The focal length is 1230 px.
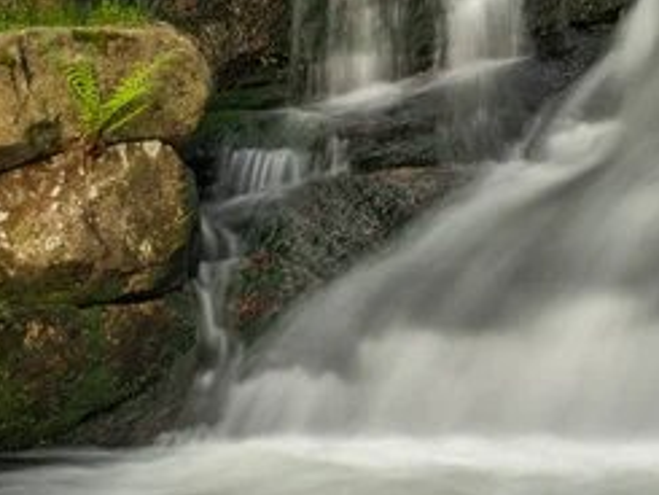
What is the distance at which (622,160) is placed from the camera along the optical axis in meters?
7.72

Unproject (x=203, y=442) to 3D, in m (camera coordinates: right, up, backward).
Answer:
(-0.60, -0.95, -6.20)

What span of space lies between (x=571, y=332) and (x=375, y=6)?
3.18 m

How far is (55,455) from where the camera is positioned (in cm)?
595

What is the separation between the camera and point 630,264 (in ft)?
21.7

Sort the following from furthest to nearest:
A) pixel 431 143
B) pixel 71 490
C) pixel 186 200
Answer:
1. pixel 431 143
2. pixel 186 200
3. pixel 71 490

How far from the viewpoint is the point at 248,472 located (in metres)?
5.60

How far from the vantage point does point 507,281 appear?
673 centimetres

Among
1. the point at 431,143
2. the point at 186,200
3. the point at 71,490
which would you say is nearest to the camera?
the point at 71,490

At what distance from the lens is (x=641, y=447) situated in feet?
18.1

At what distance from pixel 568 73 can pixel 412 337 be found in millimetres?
2865

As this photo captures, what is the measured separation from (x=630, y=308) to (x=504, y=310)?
26.7 inches

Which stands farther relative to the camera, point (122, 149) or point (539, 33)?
point (539, 33)

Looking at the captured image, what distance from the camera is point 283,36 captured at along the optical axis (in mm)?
8472

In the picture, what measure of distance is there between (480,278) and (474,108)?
163cm

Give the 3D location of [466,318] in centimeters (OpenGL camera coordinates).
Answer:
(73, -38, -656)

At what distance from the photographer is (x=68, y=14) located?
7254 millimetres

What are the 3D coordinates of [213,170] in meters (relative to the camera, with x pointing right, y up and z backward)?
(-0.69, 0.47, -7.53)

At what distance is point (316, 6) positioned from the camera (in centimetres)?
845

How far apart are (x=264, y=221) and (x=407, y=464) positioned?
6.57ft

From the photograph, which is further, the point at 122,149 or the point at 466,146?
the point at 466,146

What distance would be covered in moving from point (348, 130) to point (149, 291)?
186 cm

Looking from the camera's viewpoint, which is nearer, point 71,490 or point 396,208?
point 71,490
